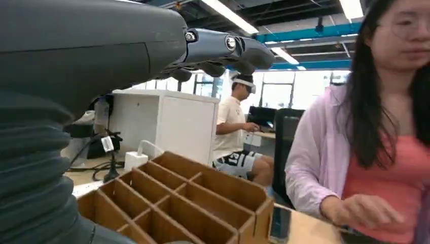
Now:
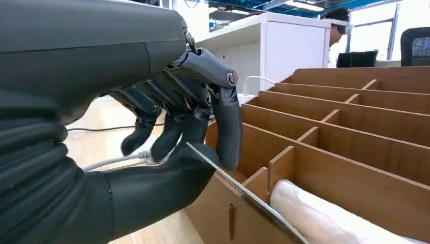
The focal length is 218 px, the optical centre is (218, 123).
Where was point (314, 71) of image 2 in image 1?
[174, 158]
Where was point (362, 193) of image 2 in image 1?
out of view
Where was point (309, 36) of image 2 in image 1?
[200, 110]
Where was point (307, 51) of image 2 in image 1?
[198, 121]
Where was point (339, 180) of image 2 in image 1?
out of view
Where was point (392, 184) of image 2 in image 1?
out of view
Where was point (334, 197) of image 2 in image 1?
out of view
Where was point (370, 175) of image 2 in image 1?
out of view
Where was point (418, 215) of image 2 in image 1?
out of view
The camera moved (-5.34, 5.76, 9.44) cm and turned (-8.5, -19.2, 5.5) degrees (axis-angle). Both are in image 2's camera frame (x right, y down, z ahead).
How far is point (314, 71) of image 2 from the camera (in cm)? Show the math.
Match in image 1: (174, 158)
Lens distortion: small
Without the rotation = (174, 158) rotated by (8.5, 19.2, -5.5) degrees = (250, 125)
Disparity in x = 250 - 314 = -64 px
Pixels from centre = 250 - 218 = 32 px
Depth = (focal length · move right - pixels from centre · move ahead) / disparity = (218 · (-5.34) - 32 · 9.44) / (-64) = (-1164.12 - 302.08) / (-64) = -1466.2 / (-64) = 22.9 cm
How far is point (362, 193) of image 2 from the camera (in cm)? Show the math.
Match in image 1: out of view, so can't triangulate
Estimated depth ≈ 10.7 cm
